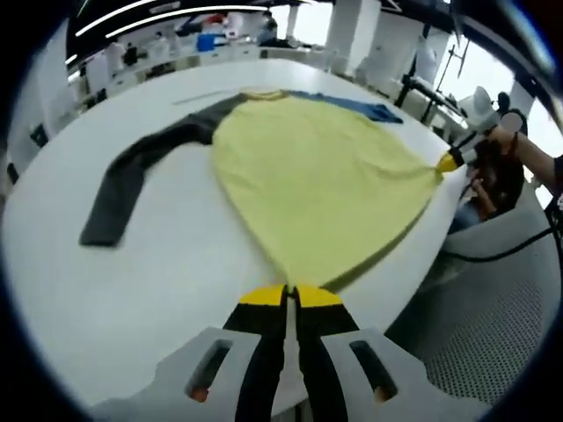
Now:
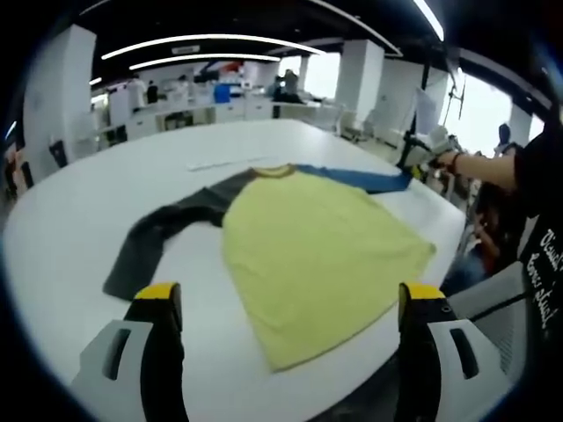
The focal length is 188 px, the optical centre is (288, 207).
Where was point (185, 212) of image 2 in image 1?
[169, 134]
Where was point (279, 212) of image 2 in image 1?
[273, 127]
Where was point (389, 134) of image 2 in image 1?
[382, 82]
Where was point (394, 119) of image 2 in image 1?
[389, 69]
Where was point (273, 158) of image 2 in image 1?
[263, 86]
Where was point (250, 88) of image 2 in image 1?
[235, 37]
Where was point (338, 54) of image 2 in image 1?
[330, 4]
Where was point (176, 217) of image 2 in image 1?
[159, 142]
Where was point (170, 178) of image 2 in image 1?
[153, 114]
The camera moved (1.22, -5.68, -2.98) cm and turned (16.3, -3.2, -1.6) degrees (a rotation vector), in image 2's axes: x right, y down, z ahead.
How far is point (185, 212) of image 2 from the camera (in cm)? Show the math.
Same point in image 1: (169, 134)
Lens distortion: too large to triangulate
Estimated depth ≈ 31.3 cm
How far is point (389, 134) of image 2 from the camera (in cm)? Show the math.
Same point in image 1: (382, 82)
Lens distortion: too large to triangulate
Estimated depth ≈ 408.7 cm
